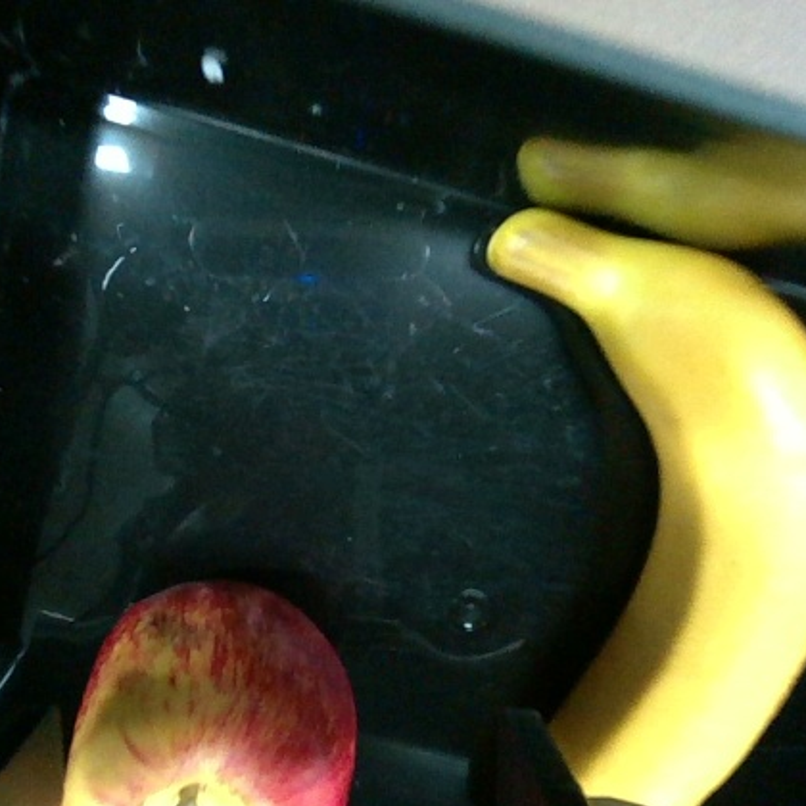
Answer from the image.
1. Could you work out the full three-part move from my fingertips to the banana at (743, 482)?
10.2cm right, 5.9cm up, 0.4cm forward.
